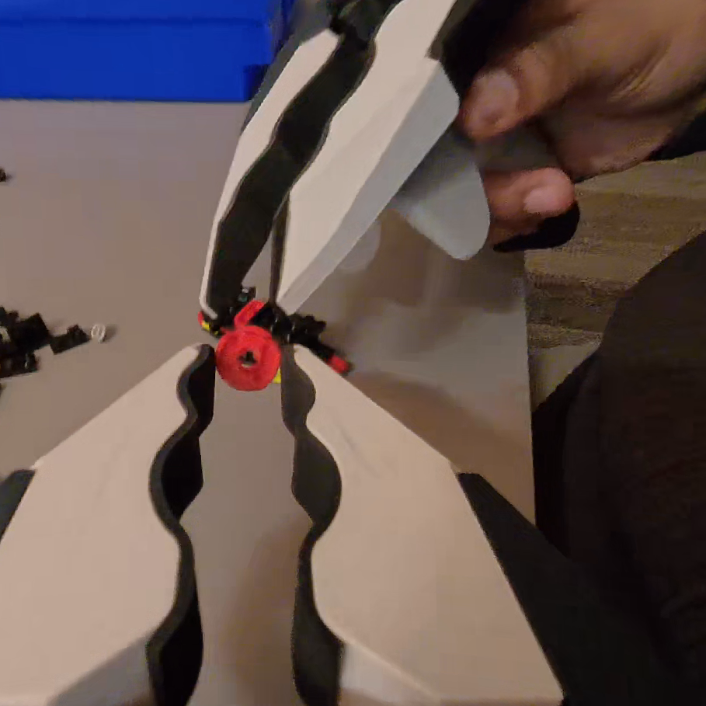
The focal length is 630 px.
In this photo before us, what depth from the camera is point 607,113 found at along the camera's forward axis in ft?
0.786

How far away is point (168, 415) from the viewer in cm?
10.3

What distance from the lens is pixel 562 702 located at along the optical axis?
0.215 ft

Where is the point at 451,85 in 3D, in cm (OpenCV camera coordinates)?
(2.0, -6.1, 15.7)

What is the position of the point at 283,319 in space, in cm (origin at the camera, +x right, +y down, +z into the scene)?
(-3.1, -1.2, 24.9)

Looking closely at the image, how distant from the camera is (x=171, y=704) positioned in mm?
72

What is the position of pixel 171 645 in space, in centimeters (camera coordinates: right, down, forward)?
(-2.1, 3.3, 6.5)

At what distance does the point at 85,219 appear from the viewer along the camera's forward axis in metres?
0.328

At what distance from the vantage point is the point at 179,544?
7.7 cm

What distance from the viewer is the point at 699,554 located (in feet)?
0.510

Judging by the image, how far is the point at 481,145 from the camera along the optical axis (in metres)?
0.218

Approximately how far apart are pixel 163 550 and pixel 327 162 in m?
0.104

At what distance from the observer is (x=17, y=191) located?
0.345 meters
